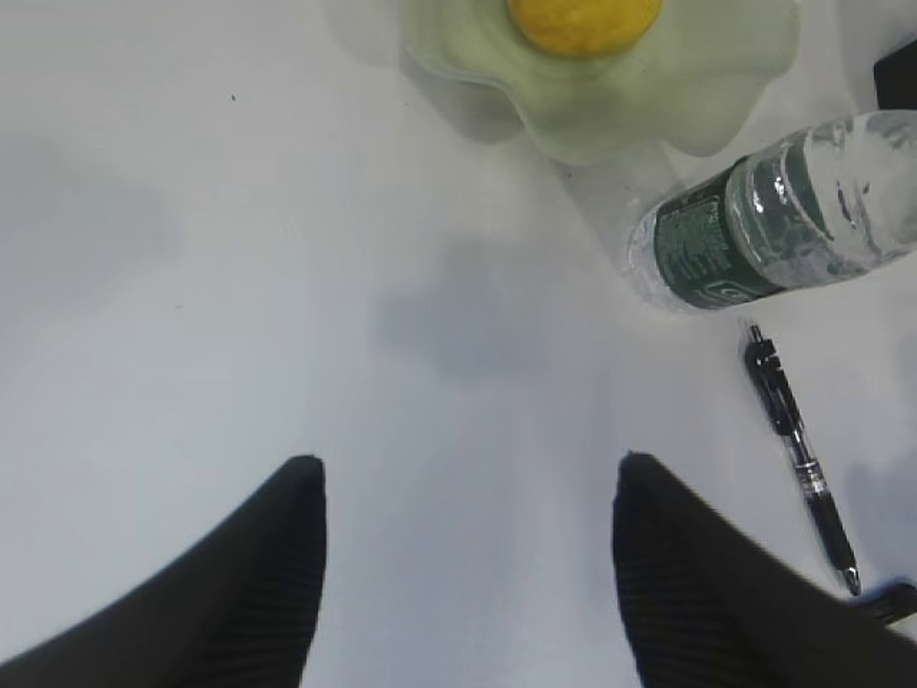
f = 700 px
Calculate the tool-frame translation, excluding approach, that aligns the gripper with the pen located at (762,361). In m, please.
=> 0.154 m to the right / 0.079 m down.
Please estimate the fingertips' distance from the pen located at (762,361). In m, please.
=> Approx. 0.292 m.
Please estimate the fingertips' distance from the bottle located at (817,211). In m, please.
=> Approx. 0.197 m.
